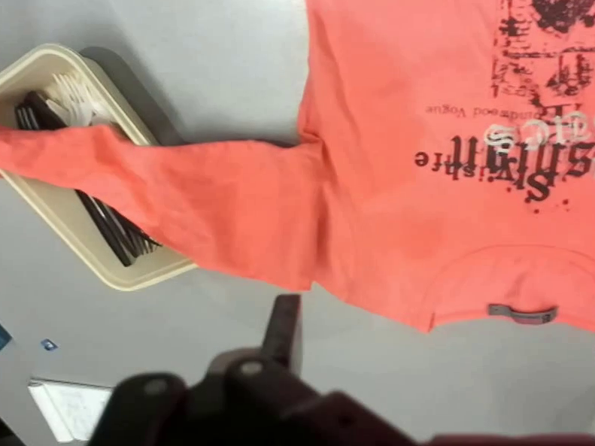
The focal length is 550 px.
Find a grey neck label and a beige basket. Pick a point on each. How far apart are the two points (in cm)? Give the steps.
Grey neck label: at (521, 317), depth ≈ 53.9 cm
Beige basket: at (65, 214), depth ≈ 54.5 cm
Offset across the image ≈ 45.9 cm
Depth offset = 54.5 - 53.9 = 0.6 cm
Straight-line distance = √(offset across the image² + depth offset²) = √(45.9² + 0.6²) = 45.9 cm
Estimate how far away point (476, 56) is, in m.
0.401
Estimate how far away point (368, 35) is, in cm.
40.6
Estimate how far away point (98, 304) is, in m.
0.675
